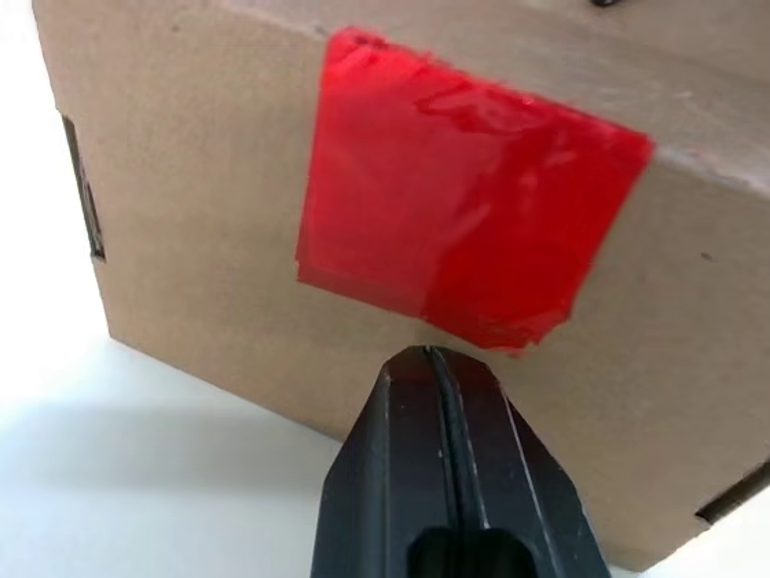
Operator: What does the red tape measure across?
A) 181 millimeters B) 381 millimeters C) 41 millimeters D) 86 millimeters
Robot: C
Operator: Estimate how far from the lens the red tape is.
A) 78 millimeters B) 150 millimeters
Robot: A
